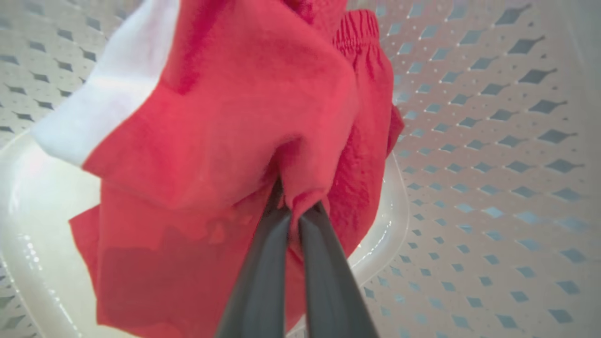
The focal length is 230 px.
> For the log: distance between the spot at (x=439, y=227) and the spot at (x=391, y=285) (meters)?
0.049 metres.
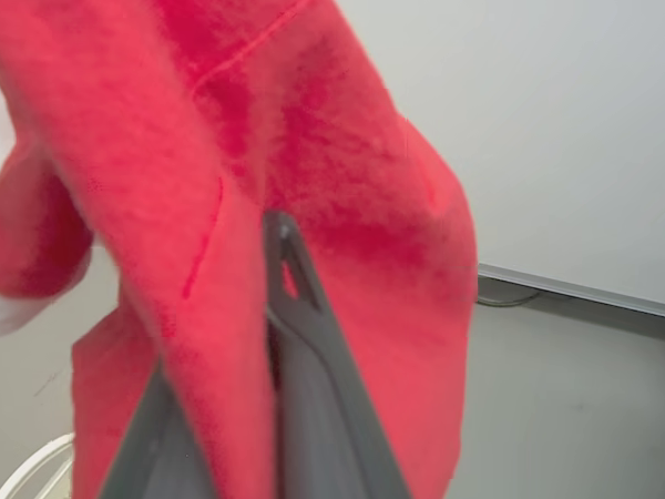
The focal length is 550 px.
> For the log: distance between the spot at (x=420, y=70) and the spot at (x=607, y=336) (meters)?
0.441 metres.
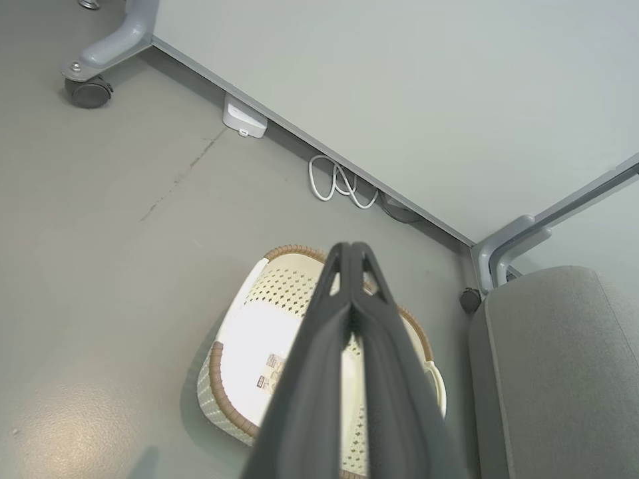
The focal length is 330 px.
> For the log: distance between the spot at (x=470, y=440) and the spot at (x=459, y=221) (meters)?
0.502 metres.
